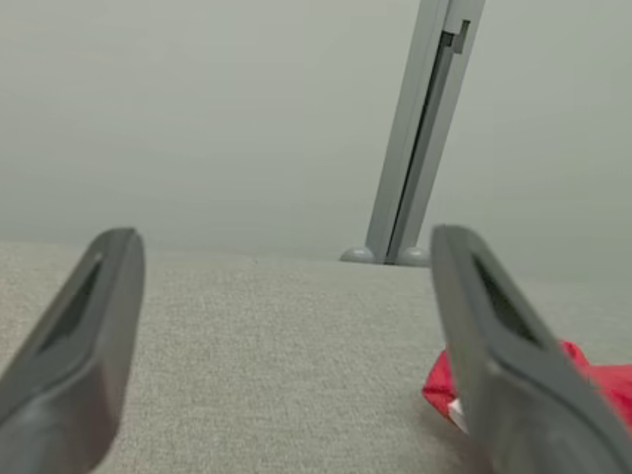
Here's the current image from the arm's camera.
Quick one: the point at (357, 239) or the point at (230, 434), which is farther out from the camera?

Ranking the point at (230, 434) and the point at (357, 239) by depth, the farther comes out as the point at (357, 239).

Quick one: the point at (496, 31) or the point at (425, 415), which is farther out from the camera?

Ranking the point at (425, 415) and the point at (496, 31) by depth, the farther comes out as the point at (496, 31).

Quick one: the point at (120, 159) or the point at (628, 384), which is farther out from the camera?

Ranking the point at (628, 384) and the point at (120, 159) by depth, the farther comes out as the point at (120, 159).

